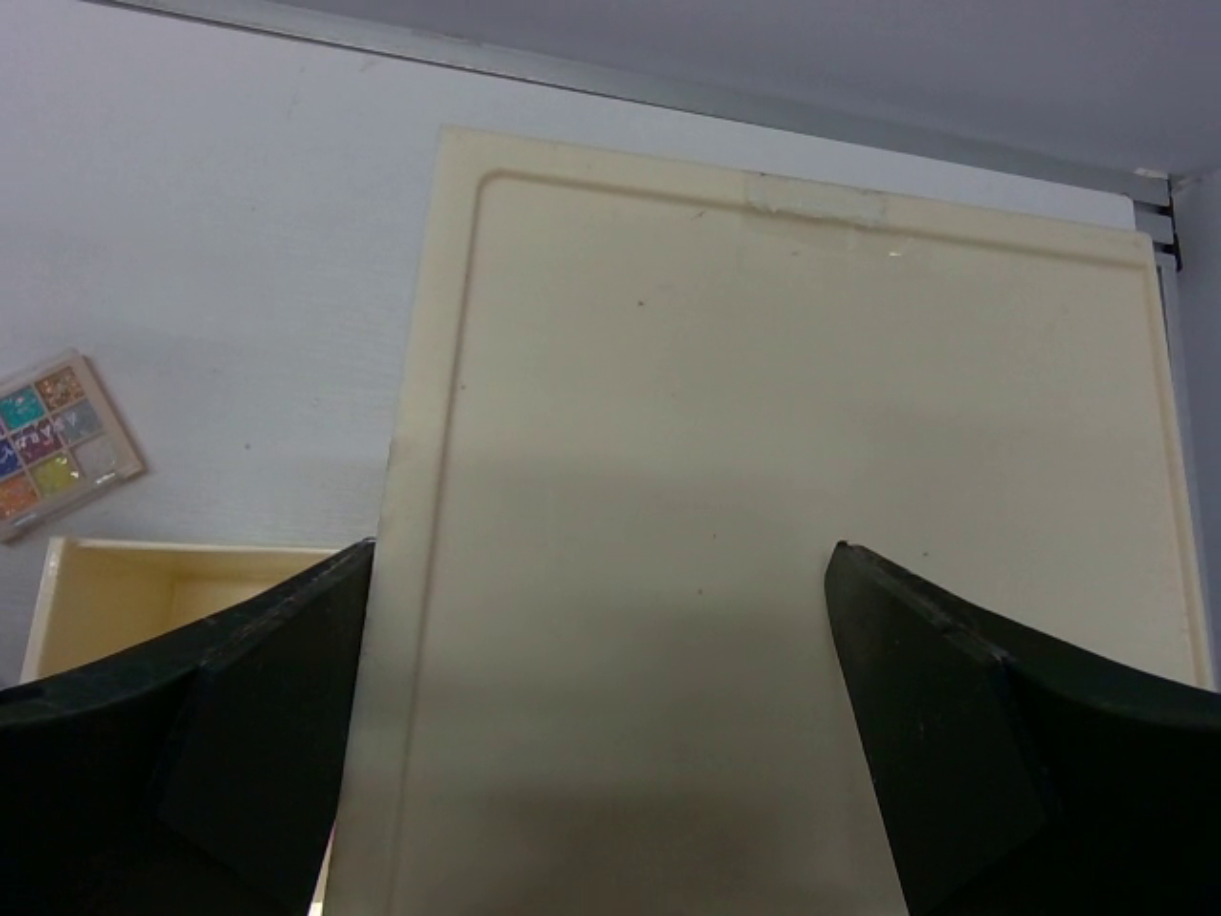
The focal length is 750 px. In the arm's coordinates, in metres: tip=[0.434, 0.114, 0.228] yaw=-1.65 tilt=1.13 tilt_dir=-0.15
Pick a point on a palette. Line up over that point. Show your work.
Palette: at (58, 443)
Going straight down, the gripper lands at: (603, 560)
Error right in the picture ~ -0.232 m
Error up in the picture ~ 0.080 m
Picture right, in the arm's axes = (cos(yaw), sin(yaw)) = (cos(-1.65), sin(-1.65)) = (-0.079, -0.997)
Picture up, in the arm's axes = (-sin(yaw), cos(yaw)) = (0.997, -0.079)
Move = error right * picture right + error up * picture up = -0.232 * (-0.079, -0.997) + 0.080 * (0.997, -0.079) = (0.098, 0.225) m
New position = tip + move = (0.434, 0.114) + (0.098, 0.225) = (0.532, 0.339) m
Distance to move = sqrt(0.098**2 + 0.225**2) = 0.245 m
Lined up before the move (within 0.02 m)? 0.245 >= 0.02, so no
